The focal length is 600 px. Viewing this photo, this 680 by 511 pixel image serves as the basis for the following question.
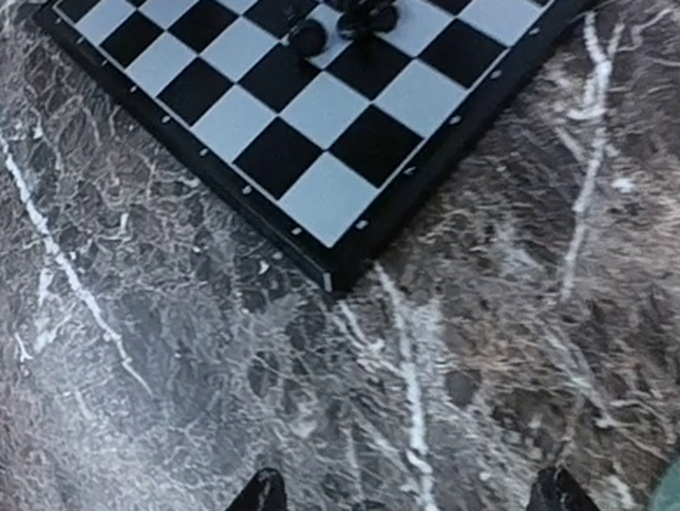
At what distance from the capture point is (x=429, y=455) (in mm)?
233

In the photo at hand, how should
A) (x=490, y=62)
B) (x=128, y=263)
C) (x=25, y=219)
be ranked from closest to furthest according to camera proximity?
(x=490, y=62)
(x=128, y=263)
(x=25, y=219)

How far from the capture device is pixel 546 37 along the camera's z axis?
0.870 ft

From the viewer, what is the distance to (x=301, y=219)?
0.841ft

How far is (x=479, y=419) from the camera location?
23.3 centimetres

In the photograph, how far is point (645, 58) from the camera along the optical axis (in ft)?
0.88

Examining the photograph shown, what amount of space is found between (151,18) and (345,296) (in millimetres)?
195

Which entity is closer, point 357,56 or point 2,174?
point 357,56

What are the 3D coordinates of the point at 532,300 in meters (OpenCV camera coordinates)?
(0.081, 0.020, 0.244)

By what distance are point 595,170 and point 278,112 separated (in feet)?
0.49

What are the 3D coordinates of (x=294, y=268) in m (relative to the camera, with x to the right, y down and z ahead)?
(-0.020, 0.006, 0.268)

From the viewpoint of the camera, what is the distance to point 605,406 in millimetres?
224

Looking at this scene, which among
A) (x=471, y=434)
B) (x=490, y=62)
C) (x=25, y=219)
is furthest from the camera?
(x=25, y=219)

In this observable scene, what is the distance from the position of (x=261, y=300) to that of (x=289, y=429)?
5.8cm

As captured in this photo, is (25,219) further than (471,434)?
Yes

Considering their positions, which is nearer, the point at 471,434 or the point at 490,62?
the point at 471,434

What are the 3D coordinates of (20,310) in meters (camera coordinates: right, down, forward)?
(-0.170, 0.032, 0.288)

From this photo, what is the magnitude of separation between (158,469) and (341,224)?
0.14m

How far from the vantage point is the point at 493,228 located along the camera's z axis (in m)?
0.26

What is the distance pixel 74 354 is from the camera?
0.28 metres

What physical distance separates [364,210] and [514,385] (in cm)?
9.6

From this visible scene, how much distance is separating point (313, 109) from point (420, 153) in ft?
0.18

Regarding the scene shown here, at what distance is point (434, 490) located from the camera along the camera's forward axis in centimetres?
22.8
